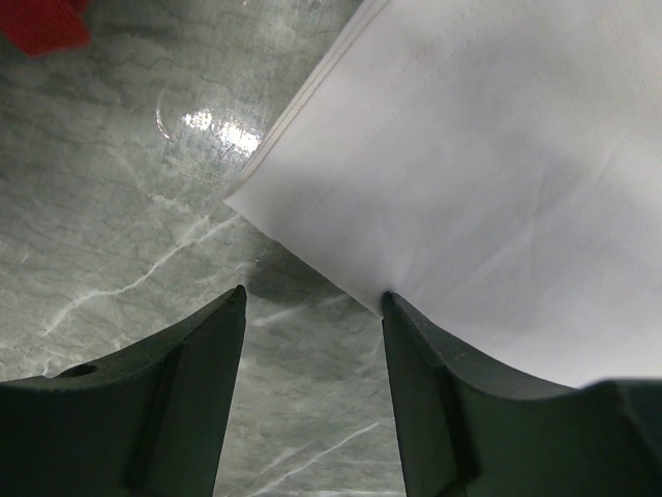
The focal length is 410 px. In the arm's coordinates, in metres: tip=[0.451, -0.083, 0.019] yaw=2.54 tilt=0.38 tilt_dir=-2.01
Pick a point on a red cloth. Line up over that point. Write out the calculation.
Red cloth: pixel (42, 26)
Spot straight below the gripper: (315, 289)
Offset right in the picture: about -0.043 m
Offset up in the picture: about 0.088 m
Picture right, in the arm's axes = (cos(yaw), sin(yaw)) = (cos(2.54), sin(2.54)) = (-0.824, 0.566)
Picture up, in the arm's axes = (-sin(yaw), cos(yaw)) = (-0.566, -0.824)
Move = offset right * picture right + offset up * picture up = -0.043 * (-0.824, 0.566) + 0.088 * (-0.566, -0.824) = (-0.014, -0.097) m
Goal = tip + move = (0.451, -0.083) + (-0.014, -0.097) = (0.437, -0.180) m
Distance to move = sqrt((-0.014)^2 + (-0.097)^2) = 0.098 m
Lined up already (within 0.02 m)? 0.098 >= 0.02, so no
